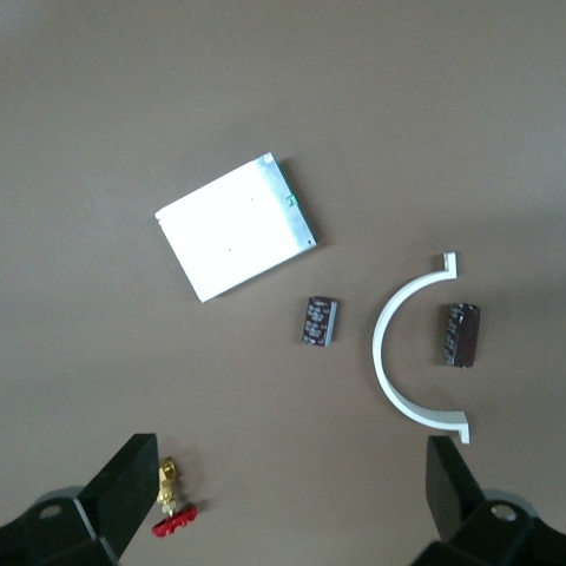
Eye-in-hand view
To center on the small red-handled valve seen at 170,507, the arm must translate left.
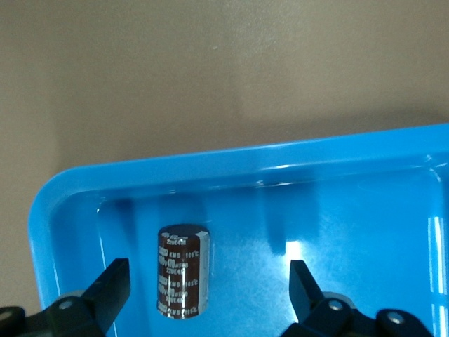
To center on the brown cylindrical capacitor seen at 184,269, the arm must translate left.
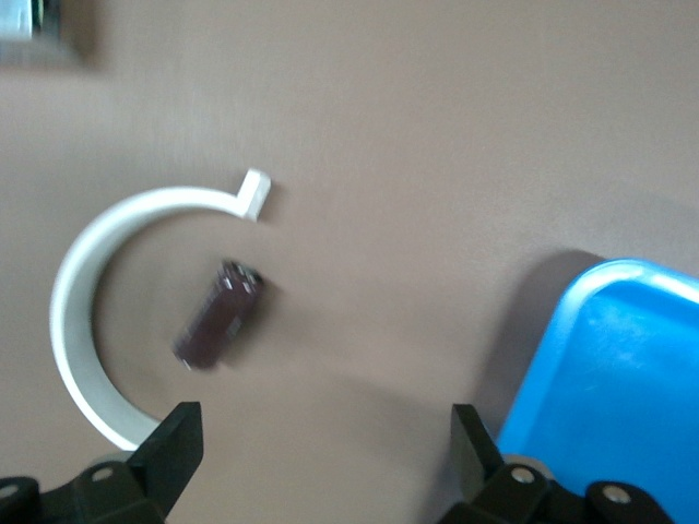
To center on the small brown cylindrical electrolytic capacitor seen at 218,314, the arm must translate left.
